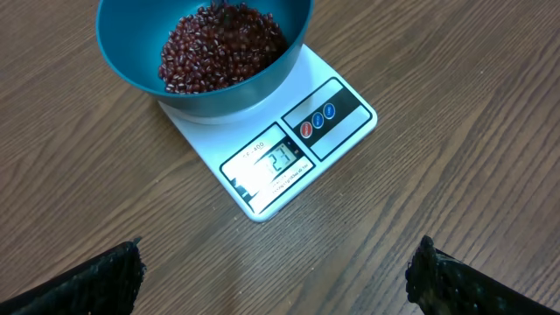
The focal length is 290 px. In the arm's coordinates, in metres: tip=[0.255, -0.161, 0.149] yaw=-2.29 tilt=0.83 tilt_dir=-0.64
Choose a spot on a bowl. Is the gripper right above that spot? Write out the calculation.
Bowl: pixel (131, 60)
Where the gripper would land: (295, 264)
Gap right in the image ≈ -0.131 m
Gap up in the image ≈ 0.154 m
Image right, in the arm's axes = (cos(yaw), sin(yaw)) = (cos(-2.29), sin(-2.29)) = (-0.659, -0.752)
Image up, in the arm's axes = (-sin(yaw), cos(yaw)) = (0.752, -0.659)
Move = gap right × image right + gap up × image up = -0.131 × (-0.659, -0.752) + 0.154 × (0.752, -0.659) = (0.202, -0.003) m
Target = tip + move = (0.255, -0.161) + (0.202, -0.003) = (0.457, -0.164) m
Length of the move = √(0.202² + (-0.003)²) = 0.202 m
Lined up (within 0.02 m)? 0.202 ≥ 0.02, so no
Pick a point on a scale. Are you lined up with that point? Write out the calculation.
Scale: pixel (297, 143)
Where the gripper would land: (295, 264)
Gap right in the image ≈ 0.004 m
Gap up in the image ≈ 0.102 m
Image right, in the arm's axes = (cos(yaw), sin(yaw)) = (cos(-2.29), sin(-2.29)) = (-0.659, -0.752)
Image up, in the arm's axes = (-sin(yaw), cos(yaw)) = (0.752, -0.659)
Move = gap right × image right + gap up × image up = 0.004 × (-0.659, -0.752) + 0.102 × (0.752, -0.659) = (0.074, -0.070) m
Target = tip + move = (0.255, -0.161) + (0.074, -0.070) = (0.329, -0.231) m
Length of the move = √(0.074² + (-0.070)²) = 0.102 m
Lined up (within 0.02 m)? 0.102 ≥ 0.02, so no
